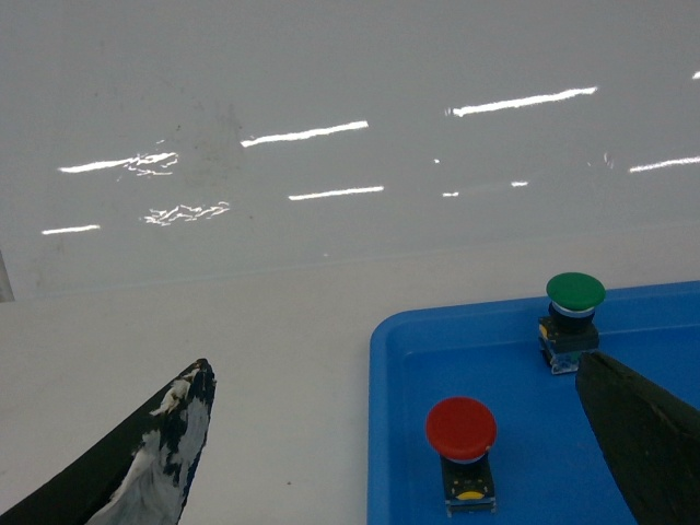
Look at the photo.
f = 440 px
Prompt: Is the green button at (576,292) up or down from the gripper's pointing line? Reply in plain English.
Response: For pointing at the green button at (576,292), the required vertical shift in the end effector's frame is down.

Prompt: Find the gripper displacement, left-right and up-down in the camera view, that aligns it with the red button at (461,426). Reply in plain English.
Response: Move 4.7 cm to the right and 12.4 cm down to align with the red button at (461,426).

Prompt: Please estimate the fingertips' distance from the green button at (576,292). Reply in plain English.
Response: 25.3 cm.

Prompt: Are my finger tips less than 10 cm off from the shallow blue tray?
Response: nope

